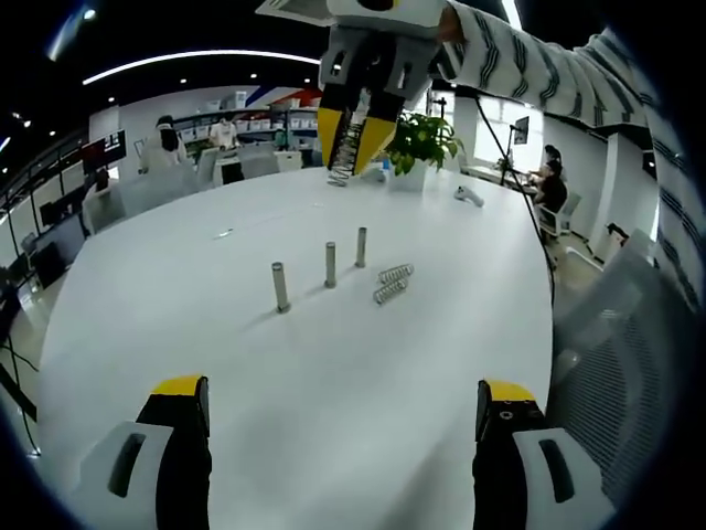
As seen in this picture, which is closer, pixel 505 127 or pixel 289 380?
pixel 289 380

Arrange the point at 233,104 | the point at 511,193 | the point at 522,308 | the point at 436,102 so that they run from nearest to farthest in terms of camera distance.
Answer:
the point at 522,308 < the point at 511,193 < the point at 436,102 < the point at 233,104

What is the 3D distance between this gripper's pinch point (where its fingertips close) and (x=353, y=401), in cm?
6.7

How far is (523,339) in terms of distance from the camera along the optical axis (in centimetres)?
21.6

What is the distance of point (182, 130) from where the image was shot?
3.47 m

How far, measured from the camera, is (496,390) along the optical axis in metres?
0.08

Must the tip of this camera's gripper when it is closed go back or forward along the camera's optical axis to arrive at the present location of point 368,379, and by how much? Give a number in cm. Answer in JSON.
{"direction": "forward", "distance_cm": 7.0}

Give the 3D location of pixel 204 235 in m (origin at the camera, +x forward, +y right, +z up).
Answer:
(0.429, -0.307, 0.085)

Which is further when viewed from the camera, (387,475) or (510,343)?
(510,343)

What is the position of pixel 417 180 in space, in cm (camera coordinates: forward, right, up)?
(79.6, 26.0, 35.5)

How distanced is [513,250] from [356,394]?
1.561 feet

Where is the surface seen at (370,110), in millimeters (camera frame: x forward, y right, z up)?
(134, 16, 115)

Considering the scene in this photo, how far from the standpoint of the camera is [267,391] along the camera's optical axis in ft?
0.56

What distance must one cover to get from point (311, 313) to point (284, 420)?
126mm

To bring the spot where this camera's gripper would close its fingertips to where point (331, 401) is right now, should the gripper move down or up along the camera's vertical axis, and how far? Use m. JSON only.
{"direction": "down", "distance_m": 0.042}

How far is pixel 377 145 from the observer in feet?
0.47

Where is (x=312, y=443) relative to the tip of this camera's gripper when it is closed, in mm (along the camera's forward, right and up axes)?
(20, -29, -62)

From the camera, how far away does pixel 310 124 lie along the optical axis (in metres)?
5.00

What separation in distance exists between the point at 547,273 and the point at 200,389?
21.98 inches

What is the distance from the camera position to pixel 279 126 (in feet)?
13.73

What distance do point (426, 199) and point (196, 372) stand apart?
76.3 cm

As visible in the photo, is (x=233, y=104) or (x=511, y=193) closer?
(x=511, y=193)

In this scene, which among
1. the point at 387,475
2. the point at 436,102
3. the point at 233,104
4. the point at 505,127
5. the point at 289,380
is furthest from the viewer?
the point at 233,104

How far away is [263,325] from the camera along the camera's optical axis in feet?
0.77

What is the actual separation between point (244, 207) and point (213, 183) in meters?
1.68

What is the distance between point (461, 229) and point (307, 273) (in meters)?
0.39

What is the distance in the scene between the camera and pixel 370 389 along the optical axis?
17.8cm
